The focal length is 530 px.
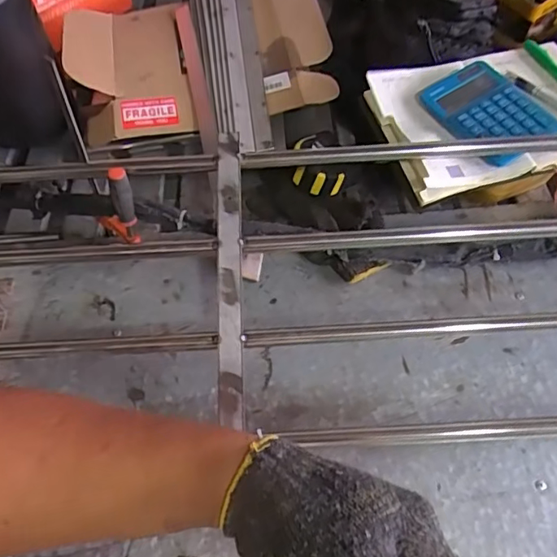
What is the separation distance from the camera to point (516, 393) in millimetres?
543

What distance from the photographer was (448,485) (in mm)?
502

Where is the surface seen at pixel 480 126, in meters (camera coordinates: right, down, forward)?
(0.232, -0.175, 0.602)

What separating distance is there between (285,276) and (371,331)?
14.8 cm

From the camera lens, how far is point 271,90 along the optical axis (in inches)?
28.62

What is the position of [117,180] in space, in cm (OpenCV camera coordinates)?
(-16.8, -10.2, 56.5)

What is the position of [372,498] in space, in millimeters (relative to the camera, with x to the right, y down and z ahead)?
(48, 111, 270)

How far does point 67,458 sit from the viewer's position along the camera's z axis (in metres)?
0.313

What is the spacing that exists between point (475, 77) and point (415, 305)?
29.1 cm

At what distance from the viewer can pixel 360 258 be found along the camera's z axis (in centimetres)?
61.8

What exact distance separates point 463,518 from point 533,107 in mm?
452

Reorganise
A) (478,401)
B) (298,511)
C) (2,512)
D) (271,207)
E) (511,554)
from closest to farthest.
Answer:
(298,511), (2,512), (511,554), (478,401), (271,207)

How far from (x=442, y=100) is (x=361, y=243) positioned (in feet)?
0.764

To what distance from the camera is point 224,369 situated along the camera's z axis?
52.5 cm

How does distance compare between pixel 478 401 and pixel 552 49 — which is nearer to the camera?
pixel 478 401

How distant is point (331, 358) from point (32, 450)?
12.81 inches

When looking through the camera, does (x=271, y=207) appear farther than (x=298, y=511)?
Yes

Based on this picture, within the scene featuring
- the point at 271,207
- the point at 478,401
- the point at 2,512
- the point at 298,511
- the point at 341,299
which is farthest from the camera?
the point at 271,207

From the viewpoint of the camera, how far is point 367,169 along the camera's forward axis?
0.729 m

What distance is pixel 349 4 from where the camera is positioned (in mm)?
916

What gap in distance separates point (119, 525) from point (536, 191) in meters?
0.634

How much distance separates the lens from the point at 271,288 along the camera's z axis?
0.634m
